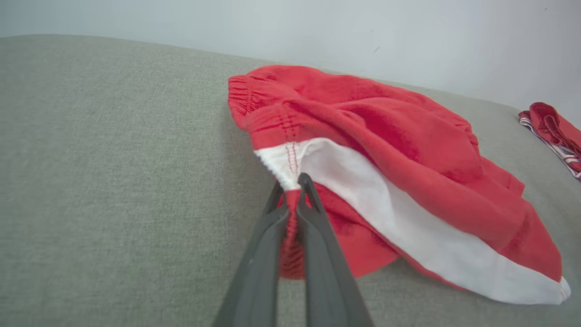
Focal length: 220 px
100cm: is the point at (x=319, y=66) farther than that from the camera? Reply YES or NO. NO
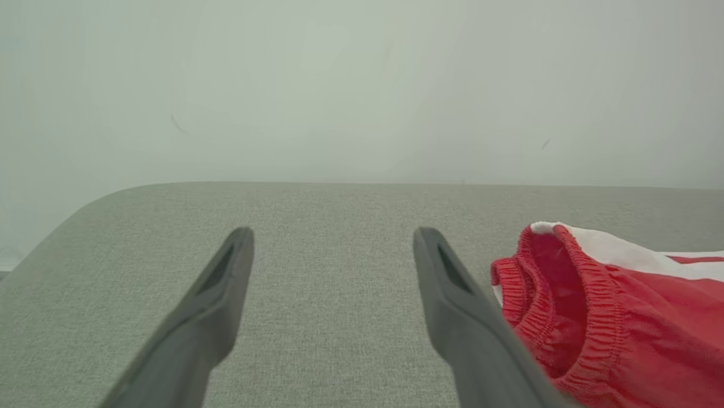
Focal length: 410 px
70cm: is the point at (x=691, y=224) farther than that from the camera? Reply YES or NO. NO
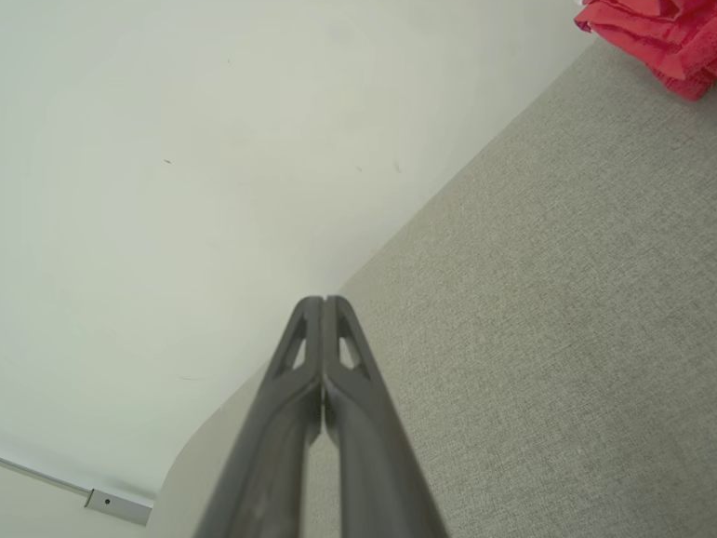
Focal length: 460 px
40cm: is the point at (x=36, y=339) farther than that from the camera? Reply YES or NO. YES
